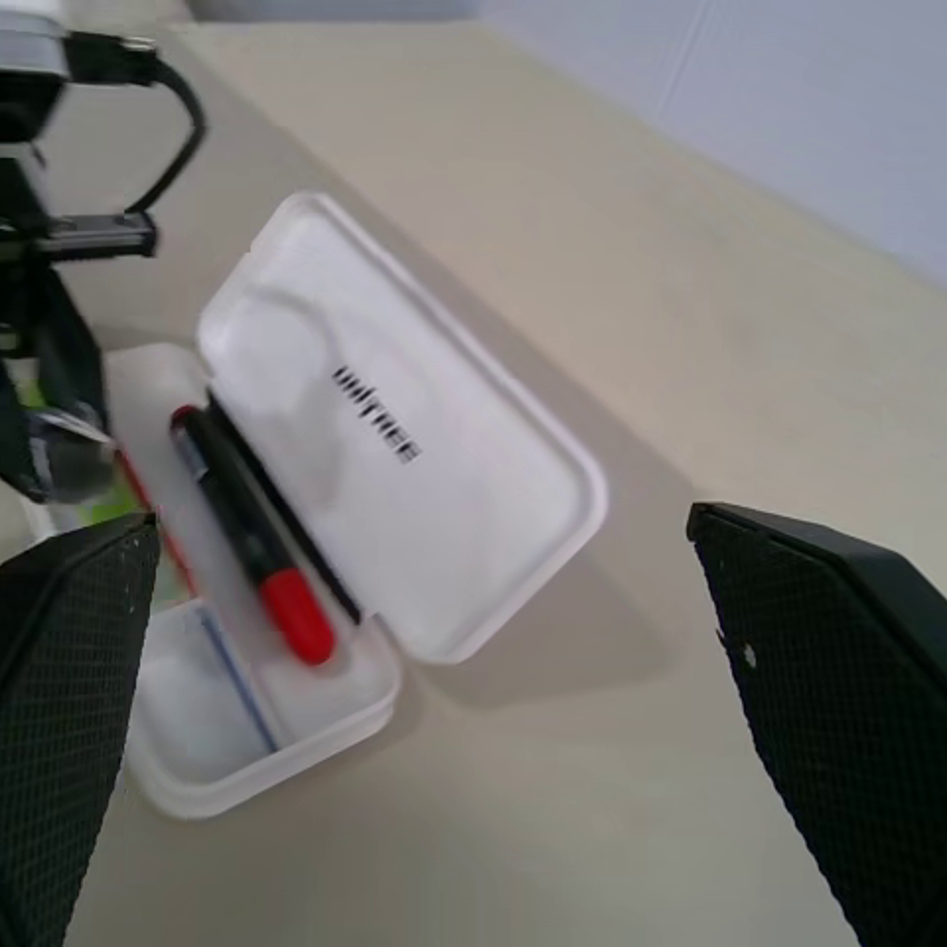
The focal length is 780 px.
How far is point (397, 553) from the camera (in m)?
0.270
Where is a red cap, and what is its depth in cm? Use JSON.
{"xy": [287, 596], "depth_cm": 27.2}
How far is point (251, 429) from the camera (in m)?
0.315
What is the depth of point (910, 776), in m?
0.062
